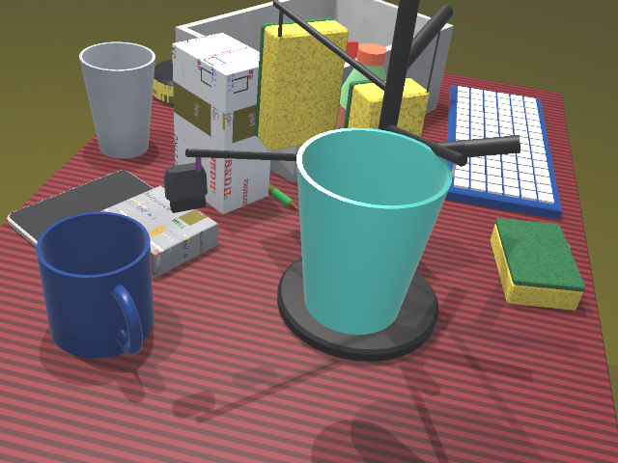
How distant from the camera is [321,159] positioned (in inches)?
17.48

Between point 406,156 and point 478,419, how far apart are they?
0.745 feet

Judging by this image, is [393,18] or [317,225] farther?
[393,18]

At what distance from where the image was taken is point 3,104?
244.3cm

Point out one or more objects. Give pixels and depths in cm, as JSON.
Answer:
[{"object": "sponge", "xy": [297, 82], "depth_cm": 61.6}, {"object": "plug", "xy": [185, 187], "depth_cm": 47.9}, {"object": "box", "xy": [169, 229], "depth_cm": 66.4}, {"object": "cup", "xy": [120, 95], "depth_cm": 75.6}]

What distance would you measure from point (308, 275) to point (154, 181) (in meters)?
0.385

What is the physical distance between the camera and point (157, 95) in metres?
0.927

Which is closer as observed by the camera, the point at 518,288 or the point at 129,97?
the point at 518,288

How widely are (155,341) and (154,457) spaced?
11.3 cm

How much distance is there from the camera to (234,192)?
0.732 m

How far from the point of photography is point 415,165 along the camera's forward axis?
44.6 cm

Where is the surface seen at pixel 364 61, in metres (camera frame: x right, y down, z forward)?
(0.057, -0.175, 0.727)

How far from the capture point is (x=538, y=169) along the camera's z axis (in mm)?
844

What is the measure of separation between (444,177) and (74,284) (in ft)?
0.916

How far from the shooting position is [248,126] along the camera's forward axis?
2.296 ft

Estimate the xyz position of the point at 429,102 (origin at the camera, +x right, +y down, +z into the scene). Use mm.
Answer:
(165, -177, 971)

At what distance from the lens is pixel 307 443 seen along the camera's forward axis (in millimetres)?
514
